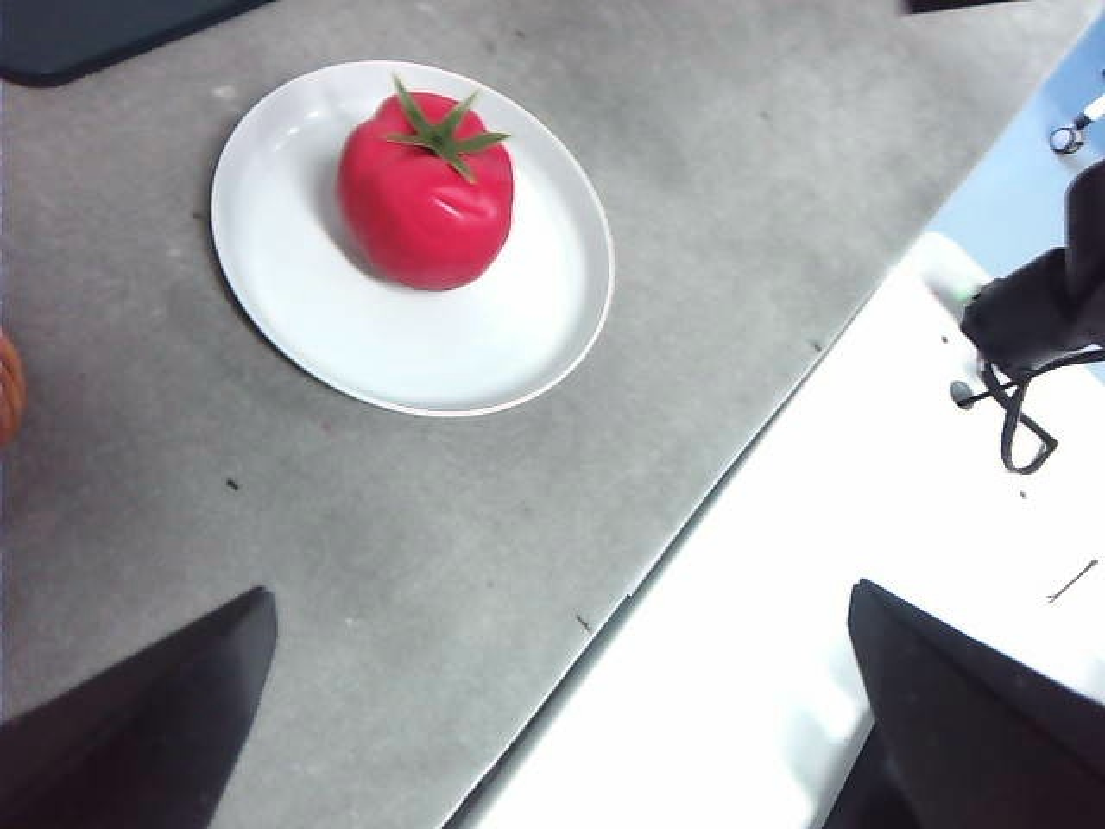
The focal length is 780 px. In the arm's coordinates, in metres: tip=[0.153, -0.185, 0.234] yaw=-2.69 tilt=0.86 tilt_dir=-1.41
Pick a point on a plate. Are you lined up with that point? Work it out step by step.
Plate: pixel (347, 330)
Where the gripper would land if lowered vertically: (393, 719)
Error right in the picture ≈ -0.038 m
Error up in the picture ≈ 0.160 m
Picture right, in the arm's axes = (cos(yaw), sin(yaw)) = (cos(-2.69), sin(-2.69)) = (-0.900, -0.436)
Picture up, in the arm's axes = (-sin(yaw), cos(yaw)) = (0.436, -0.900)
Move = error right × picture right + error up × picture up = -0.038 × (-0.900, -0.436) + 0.160 × (0.436, -0.900) = (0.104, -0.127) m
Target = tip + move = (0.153, -0.185) + (0.104, -0.127) = (0.257, -0.312) m
Distance to move = √(0.104² + (-0.127)²) = 0.164 m
Lined up (within 0.02 m)? 0.164 ≥ 0.02, so no
